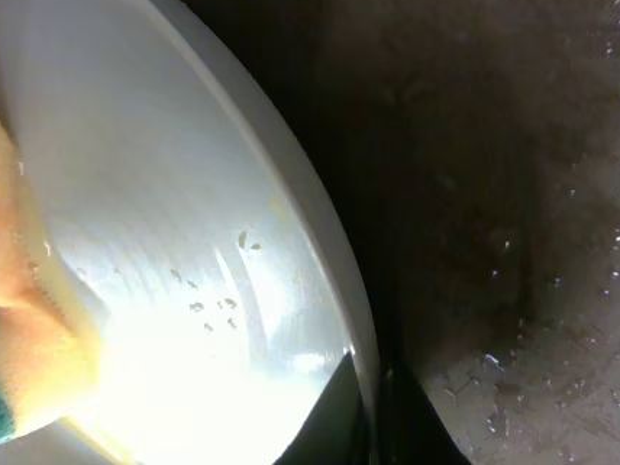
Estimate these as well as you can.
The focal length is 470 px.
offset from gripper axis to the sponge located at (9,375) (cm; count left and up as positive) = +11, -3
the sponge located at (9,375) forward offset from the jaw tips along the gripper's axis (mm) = 30
